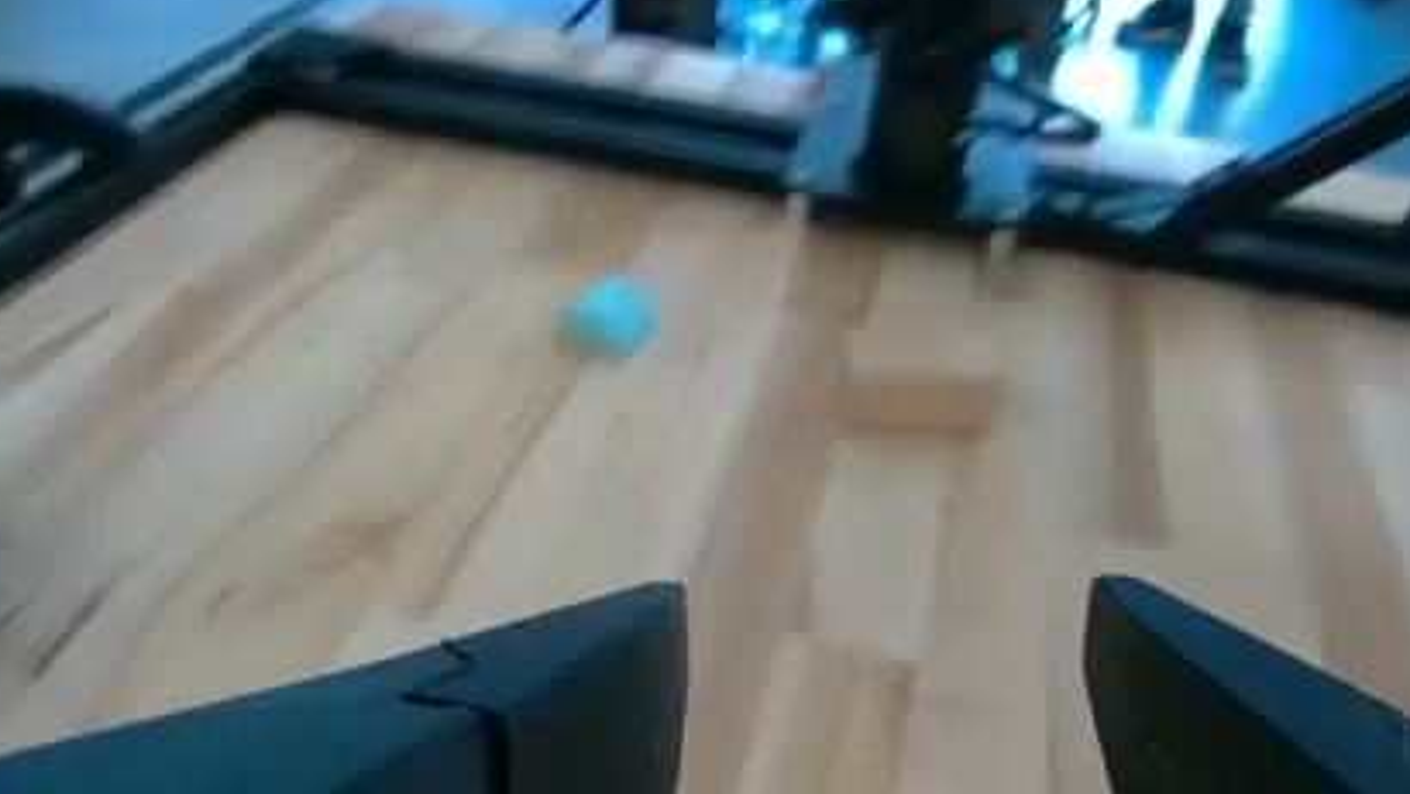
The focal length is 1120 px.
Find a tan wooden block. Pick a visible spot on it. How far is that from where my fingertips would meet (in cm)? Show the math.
Where the fingertips would meet: pixel (884, 632), depth ≈ 11.0 cm
Tan wooden block: pixel (926, 376), depth ≈ 45.2 cm
Ahead = object depth − fingertip depth = 45.2 − 11.0 = 34.2 cm
Right of the fingertips ≈ 4.9 cm
Down from the fingertips ≈ -4.4 cm
Total distance = √(ahead² + right² + down²) = √(34.2² + 4.9² + (-4.4)²) = 34.8 cm
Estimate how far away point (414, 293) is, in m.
0.502
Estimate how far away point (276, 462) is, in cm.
40.7
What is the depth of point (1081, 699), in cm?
35.9
